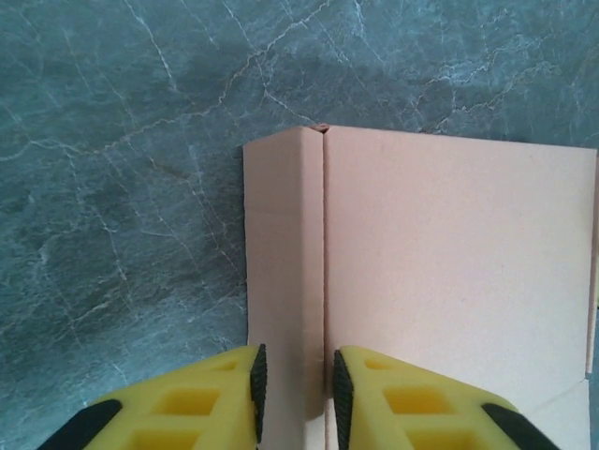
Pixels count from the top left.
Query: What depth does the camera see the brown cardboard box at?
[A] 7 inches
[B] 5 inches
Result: B
